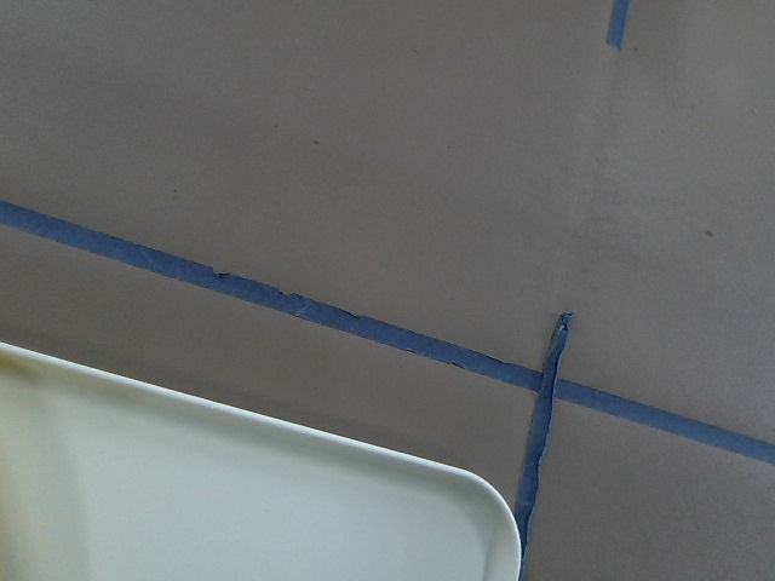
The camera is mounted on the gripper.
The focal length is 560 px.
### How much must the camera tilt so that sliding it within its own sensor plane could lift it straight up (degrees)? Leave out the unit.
72

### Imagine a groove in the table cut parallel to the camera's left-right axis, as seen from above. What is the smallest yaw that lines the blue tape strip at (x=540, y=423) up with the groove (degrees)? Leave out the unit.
76

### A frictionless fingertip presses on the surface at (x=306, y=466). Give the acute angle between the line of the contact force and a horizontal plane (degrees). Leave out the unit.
88

